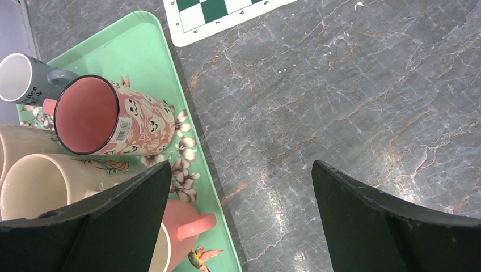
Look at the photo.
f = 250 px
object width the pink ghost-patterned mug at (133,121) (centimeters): 8.0
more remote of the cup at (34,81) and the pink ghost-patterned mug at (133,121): cup
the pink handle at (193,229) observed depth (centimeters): 24.6
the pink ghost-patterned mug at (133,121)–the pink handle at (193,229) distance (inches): 5.2
